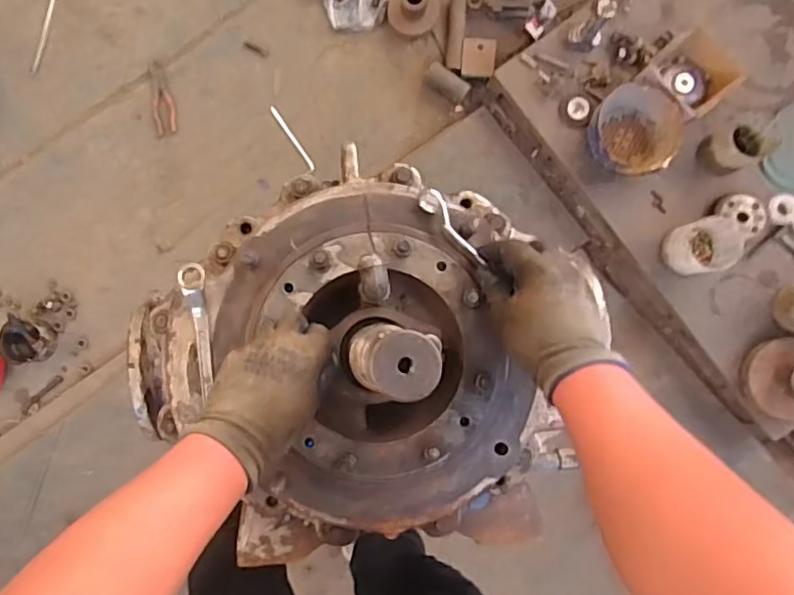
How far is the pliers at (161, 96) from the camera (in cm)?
142.5
